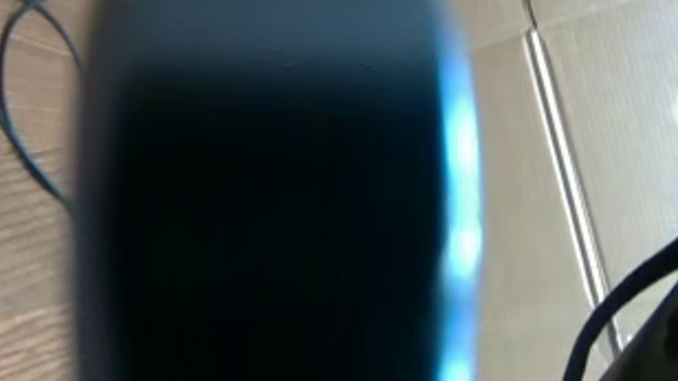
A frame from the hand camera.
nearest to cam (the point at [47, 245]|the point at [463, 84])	the point at [47, 245]
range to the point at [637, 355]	19.3 cm
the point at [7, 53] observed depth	52.9 cm
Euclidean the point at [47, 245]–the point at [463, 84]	65.3 cm
